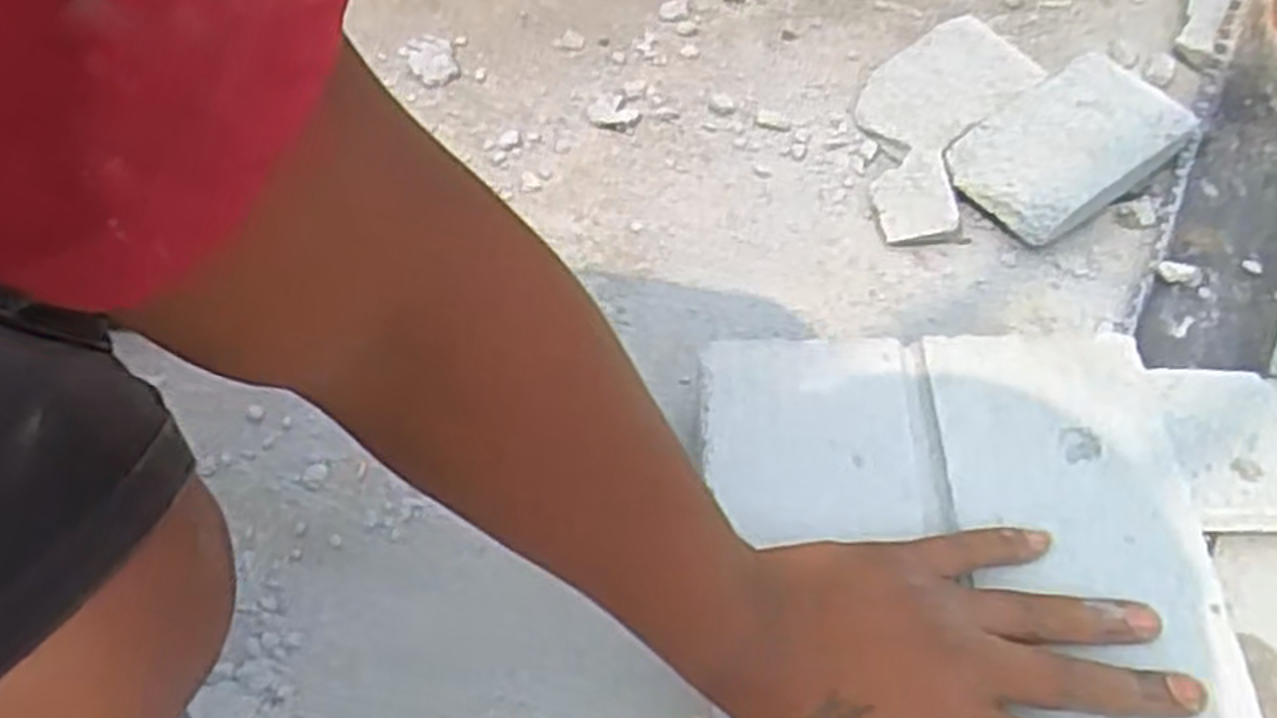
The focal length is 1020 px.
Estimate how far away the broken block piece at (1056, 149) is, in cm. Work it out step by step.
Endpoints: (980, 212), (1158, 88)
Real size ≈ 12.7 cm
Apparent size = √((1158 − 980)² + (212 − 88)²) = 217 px
Depth = focal length × real size ÷ apparent size = 1020 × 12.7 ÷ 217 = 59.7 cm
